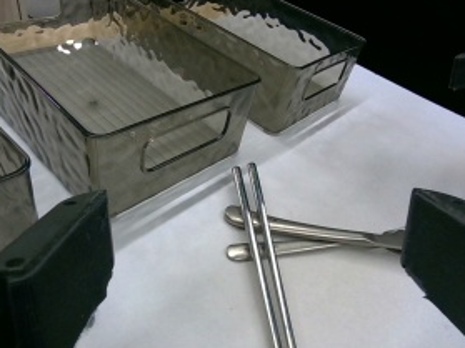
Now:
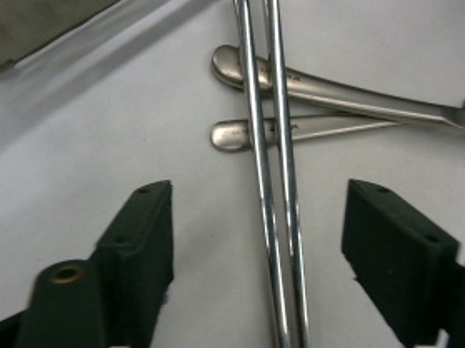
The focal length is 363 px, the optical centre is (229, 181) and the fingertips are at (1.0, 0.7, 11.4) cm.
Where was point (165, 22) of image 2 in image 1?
[197, 195]
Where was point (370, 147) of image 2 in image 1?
[326, 260]
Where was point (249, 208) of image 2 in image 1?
[252, 293]
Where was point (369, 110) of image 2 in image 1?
[321, 236]
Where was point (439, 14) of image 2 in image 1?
[356, 190]
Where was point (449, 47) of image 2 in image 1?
[365, 205]
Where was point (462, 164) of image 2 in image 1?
[389, 270]
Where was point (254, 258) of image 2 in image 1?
[260, 323]
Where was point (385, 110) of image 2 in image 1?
[331, 236]
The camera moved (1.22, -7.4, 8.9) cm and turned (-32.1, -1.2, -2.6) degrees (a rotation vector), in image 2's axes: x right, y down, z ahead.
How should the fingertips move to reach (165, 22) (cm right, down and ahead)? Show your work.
In image 1: (197, 195)
Lens distortion: small
Corrected for the turn = (197, 195) rotated by (32.1, 1.2, 2.6) degrees = (205, -29)
Parallax in y = -29 - 22 = -51 px
Pixels from centre = -29 - 181 = -210 px
Depth = (focal length × move down - pixels from centre × move ahead) / parallax = (363 × (-7.4) - (-210) × 8.9) / (-51) = (-2686.2 - (-1869)) / (-51) = -817.2 / (-51) = 16.0 cm
Right of the camera = (x - centre x) × depth / focal length = (165 - 229) × 16.0 / 363 = -2.8 cm
Down from the camera = (y - centre y) × depth / focal length = (22 - 181) × 16.0 / 363 = -7.0 cm
Offset = (right, down, depth) - fingertips = (-2.8, -7.0, 16.0) - (1.0, 0.7, 11.4) = (-3.8, -7.7, 4.6) cm
Between the fingers? no
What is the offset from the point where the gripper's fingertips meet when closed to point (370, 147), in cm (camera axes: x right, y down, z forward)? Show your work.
In image 1: (326, 260)
Lens distortion: small
Corrected for the turn = (326, 260) rotated by (32.1, 1.2, 2.6) degrees = (339, 55)
Parallax in y = 55 - 147 = -92 px
Pixels from centre = 55 - 181 = -126 px
Depth = (focal length × move down - pixels from centre × move ahead) / parallax = (363 × (-7.4) - (-126) × 8.9) / (-92) = (-2686.2 - (-1121.4)) / (-92) = -1564.8 / (-92) = 17.0 cm
Right of the camera = (x - centre x) × depth / focal length = (370 - 229) × 17.0 / 363 = 6.6 cm
Down from the camera = (y - centre y) × depth / focal length = (147 - 181) × 17.0 / 363 = -1.6 cm
Offset = (right, down, depth) - fingertips = (6.6, -1.6, 17.0) - (1.0, 0.7, 11.4) = (5.6, -2.3, 5.6) cm
Between the fingers? no
